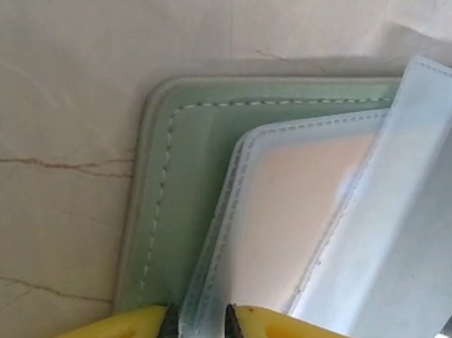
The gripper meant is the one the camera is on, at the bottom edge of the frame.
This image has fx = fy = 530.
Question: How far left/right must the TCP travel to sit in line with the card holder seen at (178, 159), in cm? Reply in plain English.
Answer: Looks like 0.3 cm to the left.

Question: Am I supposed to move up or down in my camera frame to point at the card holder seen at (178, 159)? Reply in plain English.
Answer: It has to go up to point at the card holder seen at (178, 159).

